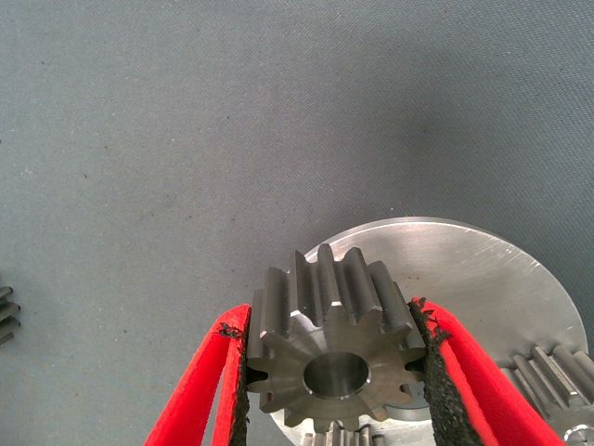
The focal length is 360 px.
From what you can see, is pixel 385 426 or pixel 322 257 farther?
pixel 385 426

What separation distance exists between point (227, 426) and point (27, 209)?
168mm

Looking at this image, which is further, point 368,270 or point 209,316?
point 209,316

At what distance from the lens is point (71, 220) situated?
0.563 feet

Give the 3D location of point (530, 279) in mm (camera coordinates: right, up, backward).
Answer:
(90, -24, -139)

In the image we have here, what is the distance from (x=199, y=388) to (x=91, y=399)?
0.598 feet

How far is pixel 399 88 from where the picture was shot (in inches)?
5.33

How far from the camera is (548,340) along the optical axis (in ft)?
0.467

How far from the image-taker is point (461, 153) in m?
0.139

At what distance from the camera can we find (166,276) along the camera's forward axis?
172 millimetres

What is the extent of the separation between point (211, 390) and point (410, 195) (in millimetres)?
106

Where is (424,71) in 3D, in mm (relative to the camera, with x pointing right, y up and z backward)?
(46, 55, -133)

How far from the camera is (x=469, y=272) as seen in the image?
142 mm

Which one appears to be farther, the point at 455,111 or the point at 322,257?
the point at 455,111

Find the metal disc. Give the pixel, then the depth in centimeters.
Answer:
(483, 270), 14.1 centimeters

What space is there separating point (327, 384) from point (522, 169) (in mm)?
112

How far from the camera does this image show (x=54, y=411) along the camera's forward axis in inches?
8.22

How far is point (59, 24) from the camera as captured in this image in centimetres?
14.7
